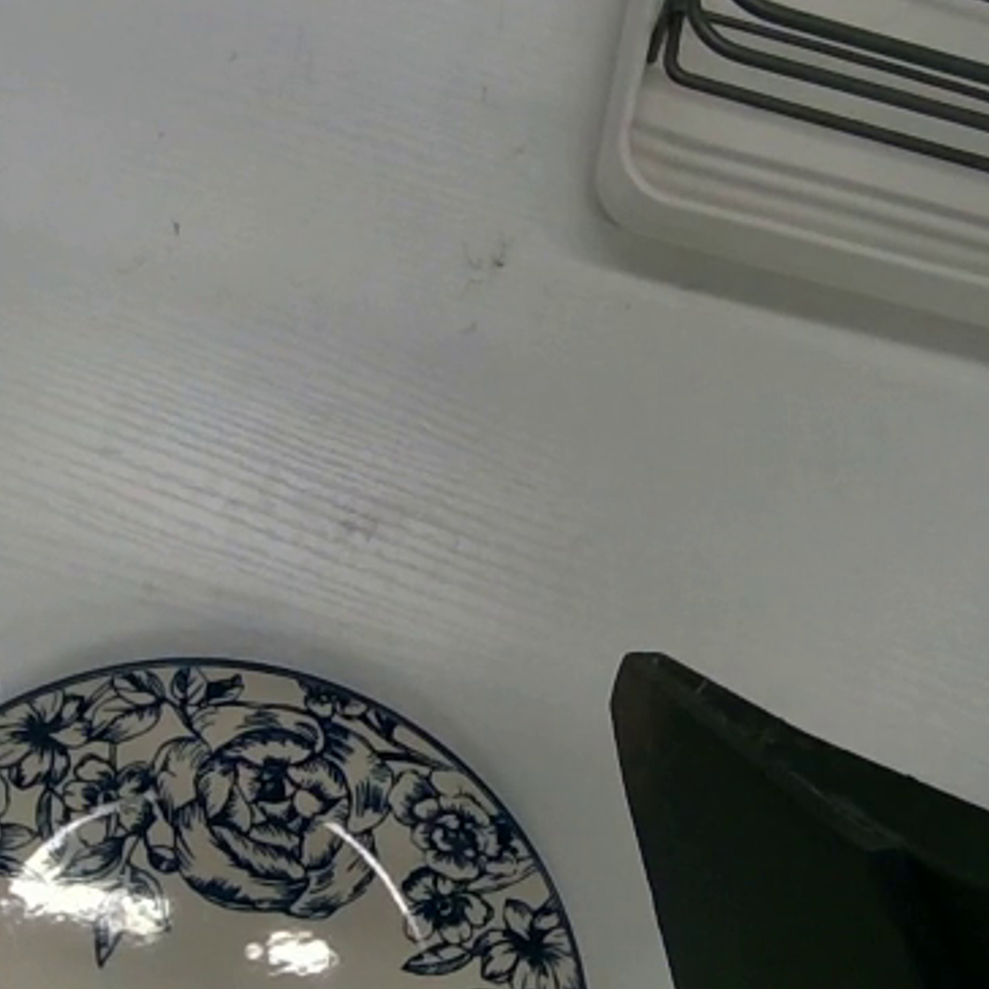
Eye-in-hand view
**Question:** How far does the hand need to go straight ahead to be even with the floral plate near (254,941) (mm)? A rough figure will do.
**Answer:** 21 mm

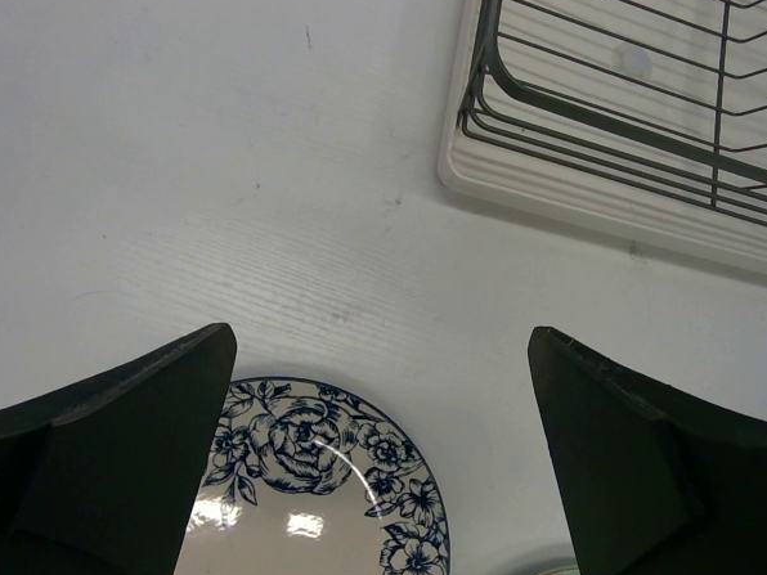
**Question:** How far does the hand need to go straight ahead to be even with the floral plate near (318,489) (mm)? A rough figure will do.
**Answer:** 13 mm

